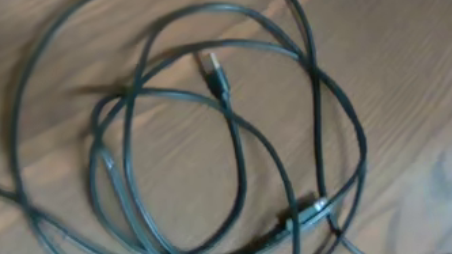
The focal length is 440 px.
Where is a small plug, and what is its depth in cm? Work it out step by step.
Location: (212, 72)
Edge pixels: (206, 58), (225, 101)
Size in the image = √((225 − 206)² + (101 − 58)²) = 47 px
Actual size ≈ 3.3 cm
Depth = focal length × actual size ÷ size in the image = 440 × 3.3 ÷ 47 = 30.9 cm
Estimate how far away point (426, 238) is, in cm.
36.2
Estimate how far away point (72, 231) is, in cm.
26.7
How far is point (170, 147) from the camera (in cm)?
30.0
